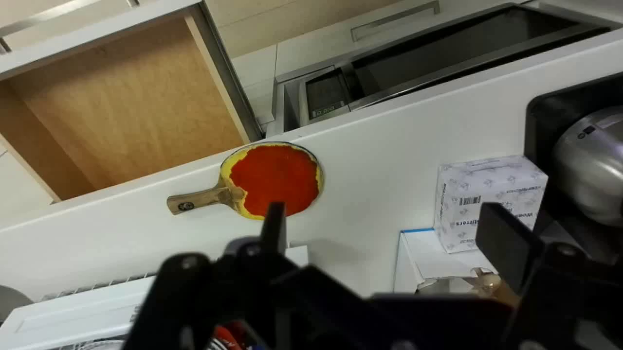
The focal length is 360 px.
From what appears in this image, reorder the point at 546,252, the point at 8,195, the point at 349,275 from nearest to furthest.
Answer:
the point at 546,252 → the point at 349,275 → the point at 8,195

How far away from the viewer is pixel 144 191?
1.923ft

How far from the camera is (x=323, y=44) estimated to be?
1.204 m

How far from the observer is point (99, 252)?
656 mm

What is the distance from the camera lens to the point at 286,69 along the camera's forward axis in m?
1.073

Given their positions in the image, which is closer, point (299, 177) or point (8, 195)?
point (299, 177)

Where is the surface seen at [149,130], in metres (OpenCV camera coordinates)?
(-0.325, -0.091, 0.705)

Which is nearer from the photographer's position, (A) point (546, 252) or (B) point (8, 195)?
(A) point (546, 252)

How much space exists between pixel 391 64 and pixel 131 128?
0.572 m

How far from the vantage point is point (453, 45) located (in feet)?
2.691

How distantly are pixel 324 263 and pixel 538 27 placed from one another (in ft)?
2.234

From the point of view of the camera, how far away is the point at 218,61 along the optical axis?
591 millimetres

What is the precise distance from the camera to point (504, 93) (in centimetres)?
53.5

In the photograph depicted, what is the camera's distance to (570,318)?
0.080 m

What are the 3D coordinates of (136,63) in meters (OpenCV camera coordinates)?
(-0.314, -0.200, 0.630)

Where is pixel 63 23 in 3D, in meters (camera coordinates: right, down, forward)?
(-0.382, -0.233, 0.544)

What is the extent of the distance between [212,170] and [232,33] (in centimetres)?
106.0

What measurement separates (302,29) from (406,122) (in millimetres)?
1052

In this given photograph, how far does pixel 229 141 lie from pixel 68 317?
0.417 m

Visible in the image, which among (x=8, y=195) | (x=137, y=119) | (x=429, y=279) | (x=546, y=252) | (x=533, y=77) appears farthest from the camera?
(x=8, y=195)

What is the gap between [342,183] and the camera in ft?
1.995

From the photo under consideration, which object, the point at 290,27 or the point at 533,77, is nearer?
the point at 533,77

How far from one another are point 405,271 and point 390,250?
60mm
